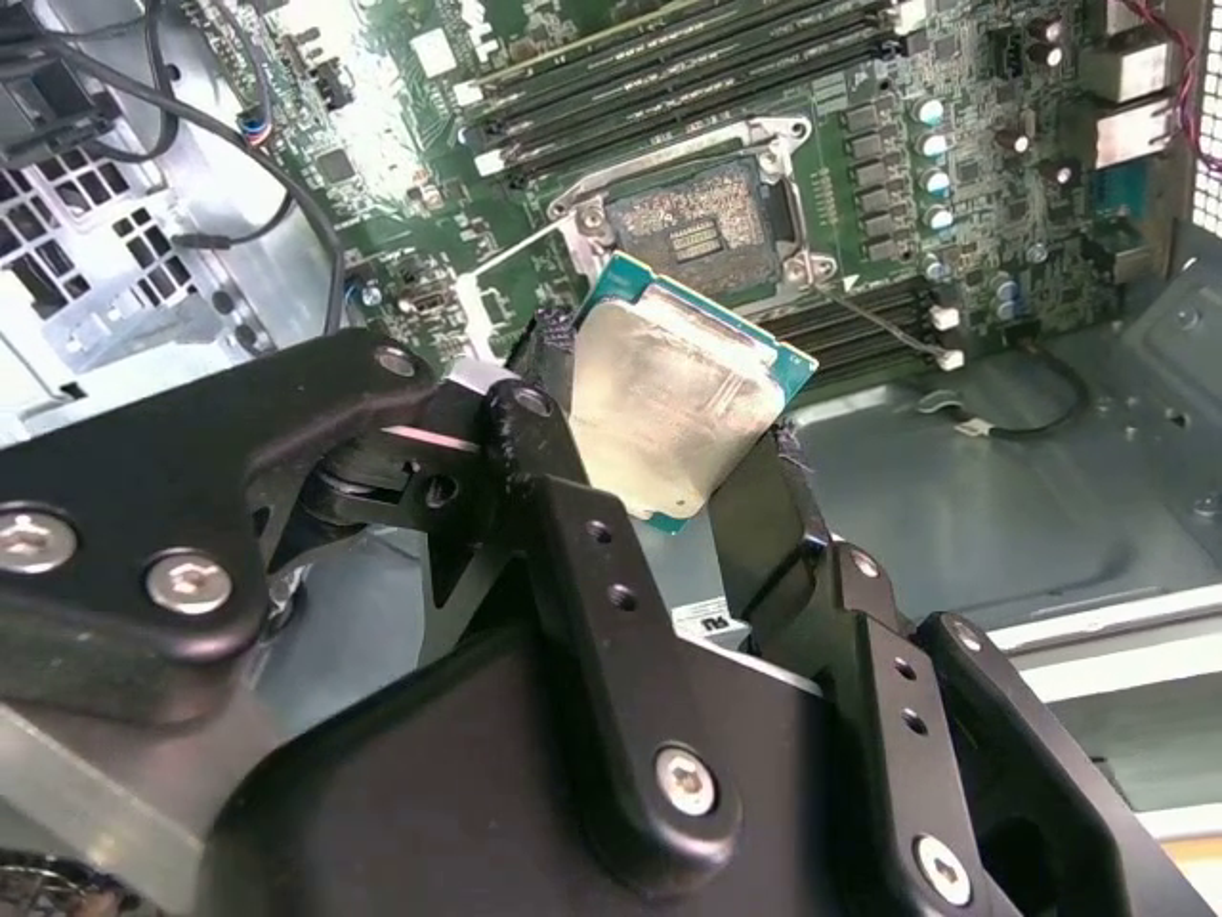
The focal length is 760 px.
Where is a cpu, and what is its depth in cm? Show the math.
Pixel: (671, 398)
Edges: (573, 351), (748, 450)
Span in the image = sqrt((748 - 573)**2 + (450 - 351)**2) = 201 px
Actual span ~ 4.1 cm
Depth = focal length * actual span / span in the image = 760 * 4.1 / 201 = 15.5 cm
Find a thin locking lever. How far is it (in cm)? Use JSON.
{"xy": [890, 325], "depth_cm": 31.8}
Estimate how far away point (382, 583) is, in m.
0.352
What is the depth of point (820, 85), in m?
0.267
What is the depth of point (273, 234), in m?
0.316
